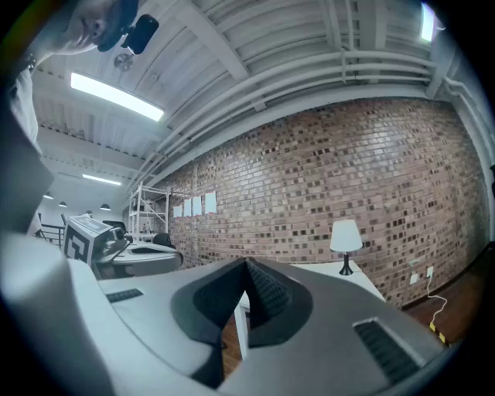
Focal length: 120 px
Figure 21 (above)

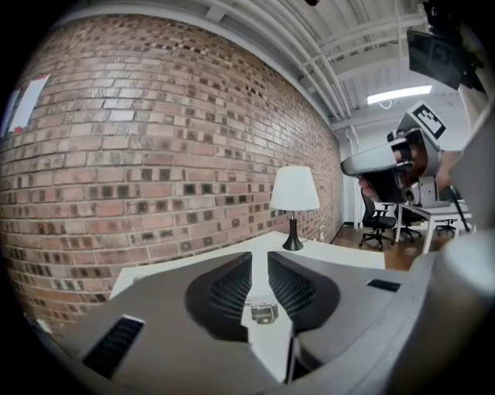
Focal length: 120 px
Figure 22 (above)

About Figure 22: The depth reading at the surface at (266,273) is 32.5 cm.
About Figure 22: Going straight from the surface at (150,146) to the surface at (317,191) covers 145.8 cm.
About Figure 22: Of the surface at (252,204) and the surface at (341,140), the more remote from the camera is the surface at (341,140).
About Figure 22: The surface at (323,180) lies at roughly 140.7 cm from the camera.
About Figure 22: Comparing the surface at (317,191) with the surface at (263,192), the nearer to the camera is the surface at (263,192).
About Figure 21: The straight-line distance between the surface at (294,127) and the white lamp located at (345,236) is 112.6 cm.
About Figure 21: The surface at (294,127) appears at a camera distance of 109.0 cm.
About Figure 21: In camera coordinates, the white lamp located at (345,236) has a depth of 53.4 cm.
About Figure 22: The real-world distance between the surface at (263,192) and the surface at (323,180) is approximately 113.9 cm.
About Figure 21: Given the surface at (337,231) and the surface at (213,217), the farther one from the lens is the surface at (213,217).
